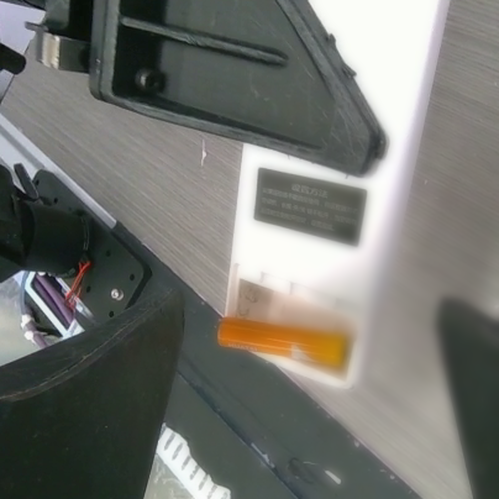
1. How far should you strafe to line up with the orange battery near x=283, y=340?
0.8 cm left
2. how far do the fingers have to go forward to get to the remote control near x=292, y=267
1.0 cm
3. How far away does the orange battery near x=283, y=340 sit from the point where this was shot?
15.4 cm
